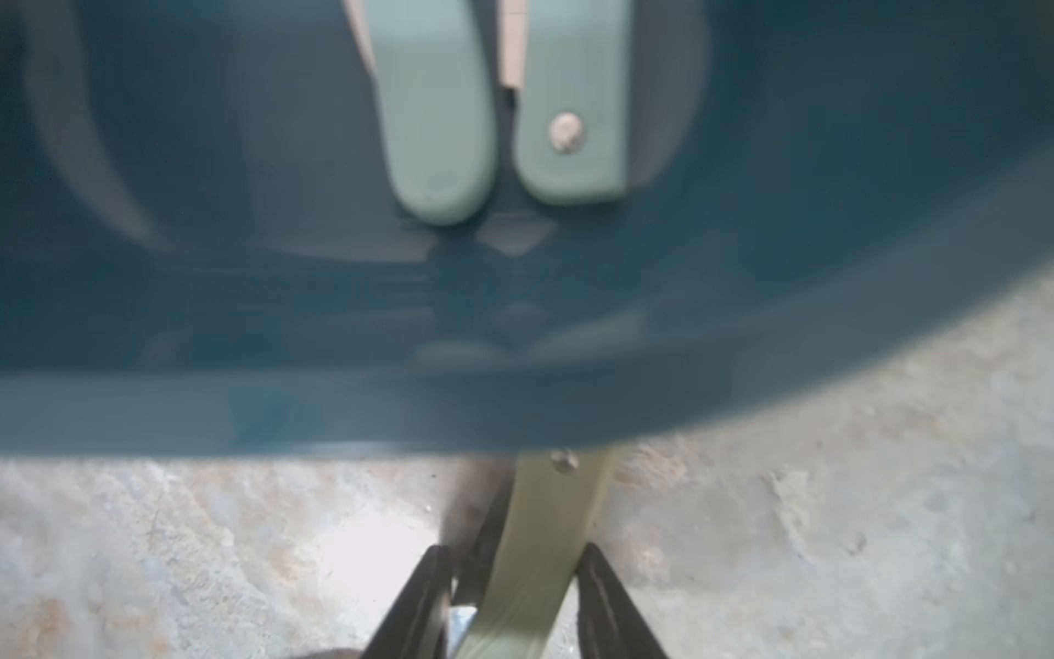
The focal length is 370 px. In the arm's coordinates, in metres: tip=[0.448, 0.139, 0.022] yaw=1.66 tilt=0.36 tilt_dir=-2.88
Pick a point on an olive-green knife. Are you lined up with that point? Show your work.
Olive-green knife: at (548, 541)
Spot straight below the gripper: (514, 557)
Offset right in the image ≈ 0.009 m
Offset up in the image ≈ 0.009 m
Image right, in the arm's axes = (cos(yaw), sin(yaw)) = (cos(1.66), sin(1.66)) = (-0.089, 0.996)
Image up, in the arm's axes = (-sin(yaw), cos(yaw)) = (-0.996, -0.089)
Move = offset right × image right + offset up × image up = 0.009 × (-0.089, 0.996) + 0.009 × (-0.996, -0.089) = (-0.010, 0.008) m
Goal = tip + move = (0.448, 0.139) + (-0.010, 0.008) = (0.438, 0.147) m
Length of the move = √((-0.010)² + 0.008²) = 0.013 m
Lined up (within 0.02 m)? 0.013 < 0.02, so yes
